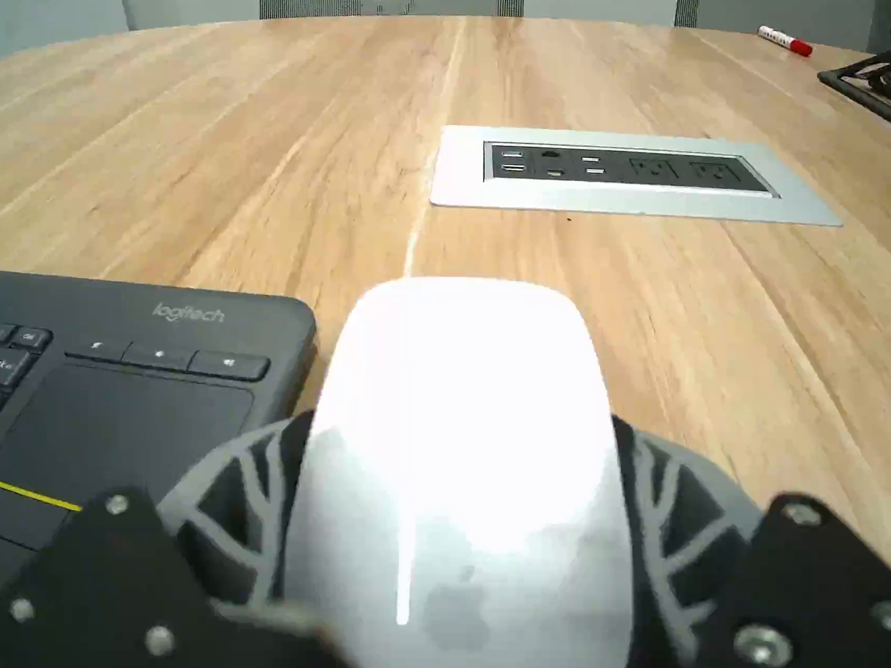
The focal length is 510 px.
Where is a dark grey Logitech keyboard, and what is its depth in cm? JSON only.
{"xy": [13, 407], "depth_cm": 14.4}
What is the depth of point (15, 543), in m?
0.112
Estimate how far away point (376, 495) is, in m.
0.089
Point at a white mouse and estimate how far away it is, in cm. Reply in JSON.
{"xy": [463, 495], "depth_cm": 8.9}
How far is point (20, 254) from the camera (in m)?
0.242
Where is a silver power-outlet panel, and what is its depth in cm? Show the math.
Position in the image: (630, 177)
Edges: (436, 164), (806, 184)
Span in the image = √((806 − 436)² + (184 − 164)²) = 371 px
Real span ≈ 25.0 cm
Distance = focal length × real span / span in the image = 510 × 25.0 / 371 = 34.4 cm
